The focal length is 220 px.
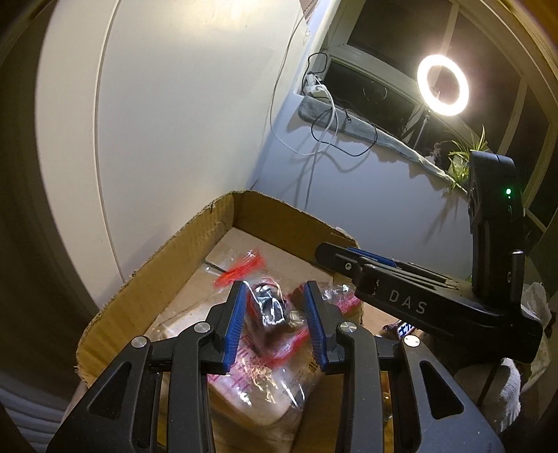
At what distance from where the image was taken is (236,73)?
20.5 centimetres

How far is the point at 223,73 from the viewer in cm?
17.8

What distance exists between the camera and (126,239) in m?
0.148

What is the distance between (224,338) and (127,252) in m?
0.136

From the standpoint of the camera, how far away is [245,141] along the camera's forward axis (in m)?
0.390

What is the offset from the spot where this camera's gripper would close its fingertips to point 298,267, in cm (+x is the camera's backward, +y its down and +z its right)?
(-14.0, 1.2, 3.2)

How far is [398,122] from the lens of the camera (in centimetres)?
112.3

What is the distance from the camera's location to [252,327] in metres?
0.142

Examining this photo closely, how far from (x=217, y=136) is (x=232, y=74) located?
8.5cm

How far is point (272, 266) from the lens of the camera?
25.8 centimetres

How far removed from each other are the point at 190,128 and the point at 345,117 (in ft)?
1.791

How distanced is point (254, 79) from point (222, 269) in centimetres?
27.8

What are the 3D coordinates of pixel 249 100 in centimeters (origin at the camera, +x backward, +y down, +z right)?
(-29.7, -21.0, -3.8)

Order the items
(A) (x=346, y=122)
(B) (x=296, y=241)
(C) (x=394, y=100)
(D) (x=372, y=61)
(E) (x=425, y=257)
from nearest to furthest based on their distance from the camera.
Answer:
1. (B) (x=296, y=241)
2. (A) (x=346, y=122)
3. (E) (x=425, y=257)
4. (D) (x=372, y=61)
5. (C) (x=394, y=100)

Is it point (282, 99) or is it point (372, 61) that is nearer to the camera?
point (282, 99)

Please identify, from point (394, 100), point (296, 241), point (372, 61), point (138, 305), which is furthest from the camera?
point (394, 100)

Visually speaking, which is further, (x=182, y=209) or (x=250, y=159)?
(x=250, y=159)

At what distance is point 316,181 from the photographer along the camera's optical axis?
0.708m

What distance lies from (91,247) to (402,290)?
17.4cm

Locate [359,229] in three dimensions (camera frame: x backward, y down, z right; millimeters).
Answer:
(-765, -8, 325)

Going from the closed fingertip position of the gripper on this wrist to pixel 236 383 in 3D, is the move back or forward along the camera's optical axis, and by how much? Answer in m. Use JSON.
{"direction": "back", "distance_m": 0.019}

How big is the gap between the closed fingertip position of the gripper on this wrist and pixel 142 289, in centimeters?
9.8

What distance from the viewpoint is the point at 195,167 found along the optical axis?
0.234 meters

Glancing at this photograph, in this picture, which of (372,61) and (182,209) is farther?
(372,61)

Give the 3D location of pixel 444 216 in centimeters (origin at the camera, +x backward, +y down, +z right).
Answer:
(-64.6, -5.9, 67.3)

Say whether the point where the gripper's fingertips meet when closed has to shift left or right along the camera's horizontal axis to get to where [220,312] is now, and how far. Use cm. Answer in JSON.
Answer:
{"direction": "left", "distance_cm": 2.4}

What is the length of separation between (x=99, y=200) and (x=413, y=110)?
1.615 meters
